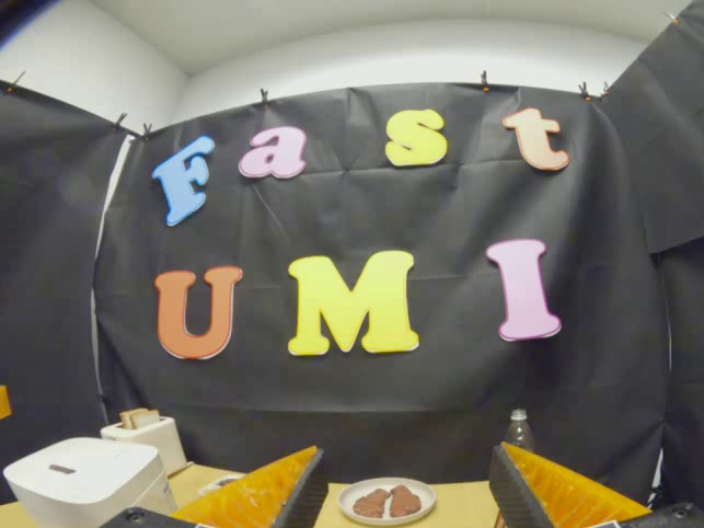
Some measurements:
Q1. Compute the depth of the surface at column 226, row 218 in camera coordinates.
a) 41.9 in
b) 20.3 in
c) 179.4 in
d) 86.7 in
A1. a)

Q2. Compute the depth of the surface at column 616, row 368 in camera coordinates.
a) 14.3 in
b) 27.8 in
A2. b)

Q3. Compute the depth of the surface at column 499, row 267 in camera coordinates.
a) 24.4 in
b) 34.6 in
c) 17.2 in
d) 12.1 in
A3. b)

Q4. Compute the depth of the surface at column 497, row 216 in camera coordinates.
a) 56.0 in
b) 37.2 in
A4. b)

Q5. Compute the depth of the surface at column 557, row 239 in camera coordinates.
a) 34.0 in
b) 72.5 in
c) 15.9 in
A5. a)

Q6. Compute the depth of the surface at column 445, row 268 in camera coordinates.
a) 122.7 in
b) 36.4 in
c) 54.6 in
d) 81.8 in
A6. b)

